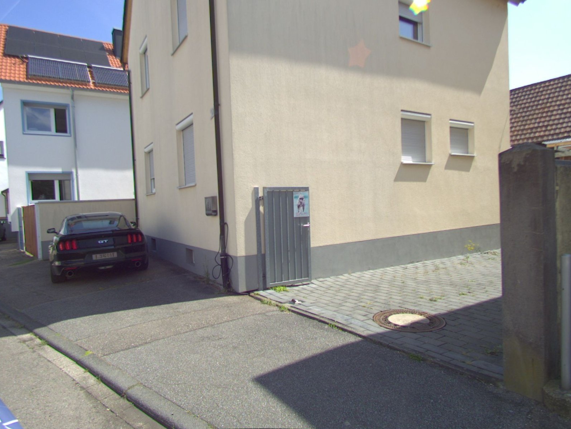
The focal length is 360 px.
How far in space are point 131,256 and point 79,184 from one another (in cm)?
1042

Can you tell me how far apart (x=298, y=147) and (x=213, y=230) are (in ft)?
6.73

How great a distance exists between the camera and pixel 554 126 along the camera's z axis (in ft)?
57.5

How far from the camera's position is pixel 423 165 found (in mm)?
8079

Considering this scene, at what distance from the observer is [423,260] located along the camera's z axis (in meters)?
7.97

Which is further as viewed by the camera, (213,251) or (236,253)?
(213,251)

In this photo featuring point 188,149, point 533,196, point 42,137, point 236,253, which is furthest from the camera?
point 42,137

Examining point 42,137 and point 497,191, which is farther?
point 42,137

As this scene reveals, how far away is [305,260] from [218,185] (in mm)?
1934

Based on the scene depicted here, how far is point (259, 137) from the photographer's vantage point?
570 cm

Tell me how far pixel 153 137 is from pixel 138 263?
12.4ft

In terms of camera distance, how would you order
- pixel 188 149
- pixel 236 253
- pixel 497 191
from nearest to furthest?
1. pixel 236 253
2. pixel 188 149
3. pixel 497 191

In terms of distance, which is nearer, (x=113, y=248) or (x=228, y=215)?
(x=228, y=215)

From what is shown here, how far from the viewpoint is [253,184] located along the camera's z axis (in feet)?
18.4

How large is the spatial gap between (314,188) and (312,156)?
57 cm

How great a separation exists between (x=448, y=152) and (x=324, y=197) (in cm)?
389

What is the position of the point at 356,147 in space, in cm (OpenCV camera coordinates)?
(135, -125, 692)

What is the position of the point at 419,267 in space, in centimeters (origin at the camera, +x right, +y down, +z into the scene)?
(270, 104, 741)

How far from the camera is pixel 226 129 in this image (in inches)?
220

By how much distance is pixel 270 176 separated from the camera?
580cm

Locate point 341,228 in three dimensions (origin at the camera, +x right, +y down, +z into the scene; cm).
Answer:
(103, 26, 673)

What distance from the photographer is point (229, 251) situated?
5732 millimetres

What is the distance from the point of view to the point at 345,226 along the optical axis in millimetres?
6775
